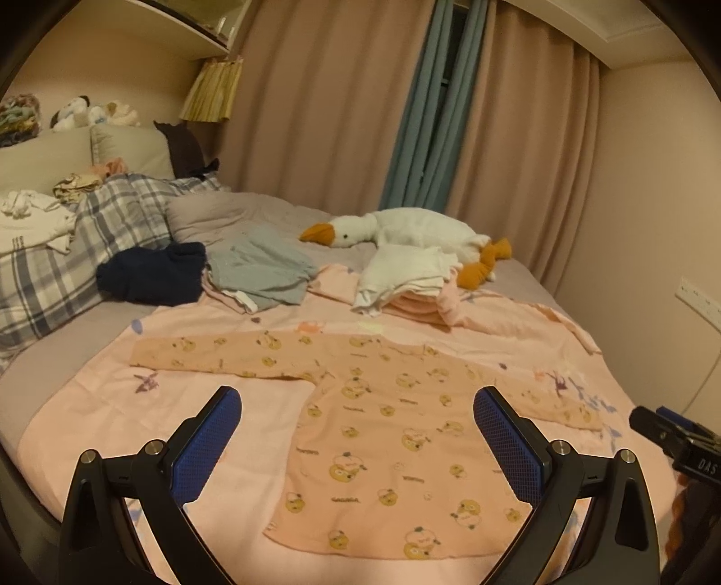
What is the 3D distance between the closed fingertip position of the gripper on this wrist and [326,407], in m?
0.318

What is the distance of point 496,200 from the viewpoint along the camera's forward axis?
4.443ft

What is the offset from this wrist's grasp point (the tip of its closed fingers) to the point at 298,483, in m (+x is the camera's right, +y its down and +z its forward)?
(-0.073, 0.181, 0.157)

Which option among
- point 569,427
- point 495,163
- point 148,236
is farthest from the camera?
point 495,163

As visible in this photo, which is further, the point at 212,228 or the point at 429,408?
the point at 212,228

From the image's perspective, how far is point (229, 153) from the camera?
132.2 cm

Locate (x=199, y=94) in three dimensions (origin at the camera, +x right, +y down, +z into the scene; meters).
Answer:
(-0.892, -1.209, 1.021)

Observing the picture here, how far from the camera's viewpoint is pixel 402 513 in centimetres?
27.0

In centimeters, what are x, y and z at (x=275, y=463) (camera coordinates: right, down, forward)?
(-10.6, 20.0, 30.7)

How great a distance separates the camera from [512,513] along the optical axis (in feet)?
0.881

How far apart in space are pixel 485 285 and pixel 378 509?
0.941 metres

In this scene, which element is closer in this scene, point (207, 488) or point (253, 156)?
point (207, 488)

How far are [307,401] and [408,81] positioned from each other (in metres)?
1.557

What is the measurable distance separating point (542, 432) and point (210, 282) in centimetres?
82.8

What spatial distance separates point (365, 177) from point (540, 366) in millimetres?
1242

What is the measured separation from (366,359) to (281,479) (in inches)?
12.12

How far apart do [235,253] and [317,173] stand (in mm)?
925

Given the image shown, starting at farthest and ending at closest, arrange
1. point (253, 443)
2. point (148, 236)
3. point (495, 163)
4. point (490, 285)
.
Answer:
1. point (495, 163)
2. point (490, 285)
3. point (148, 236)
4. point (253, 443)

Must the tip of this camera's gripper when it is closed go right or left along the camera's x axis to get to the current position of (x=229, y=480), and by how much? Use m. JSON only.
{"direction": "left", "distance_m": 0.156}

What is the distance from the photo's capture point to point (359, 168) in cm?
136.8

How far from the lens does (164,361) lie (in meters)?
0.399

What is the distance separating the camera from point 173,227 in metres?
0.742

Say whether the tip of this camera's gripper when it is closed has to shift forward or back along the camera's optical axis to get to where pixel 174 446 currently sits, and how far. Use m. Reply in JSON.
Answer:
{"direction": "back", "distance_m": 0.068}

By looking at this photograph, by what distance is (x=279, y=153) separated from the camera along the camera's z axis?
134.4cm

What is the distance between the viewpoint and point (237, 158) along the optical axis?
1340 mm

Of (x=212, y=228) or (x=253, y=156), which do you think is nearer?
(x=212, y=228)

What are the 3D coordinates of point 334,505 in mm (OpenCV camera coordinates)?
(-28, 234, 269)
